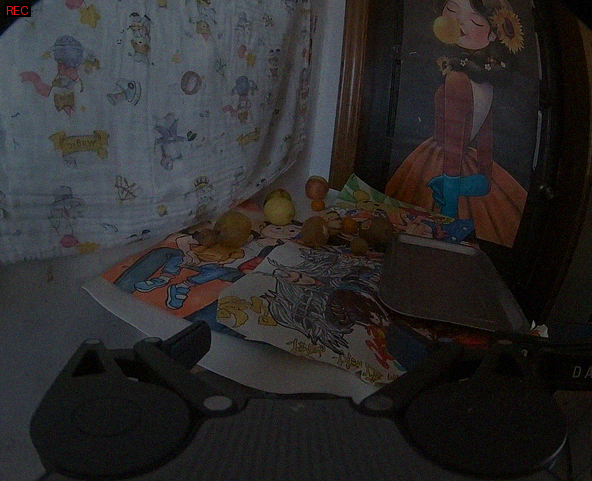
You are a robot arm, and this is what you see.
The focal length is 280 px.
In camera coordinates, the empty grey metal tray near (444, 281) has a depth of 368mm.
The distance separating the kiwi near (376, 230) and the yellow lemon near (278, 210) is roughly 181mm.
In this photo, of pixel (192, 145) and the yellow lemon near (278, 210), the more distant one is the yellow lemon near (278, 210).
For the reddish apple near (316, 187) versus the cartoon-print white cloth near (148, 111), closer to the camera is the cartoon-print white cloth.
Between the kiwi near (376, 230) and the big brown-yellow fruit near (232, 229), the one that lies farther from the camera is the kiwi.
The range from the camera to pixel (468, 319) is 271mm.
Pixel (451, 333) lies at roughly 255mm from the camera.
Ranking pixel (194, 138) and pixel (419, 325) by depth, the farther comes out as pixel (194, 138).
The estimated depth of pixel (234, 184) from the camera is 462mm.
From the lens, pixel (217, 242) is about 374mm away.
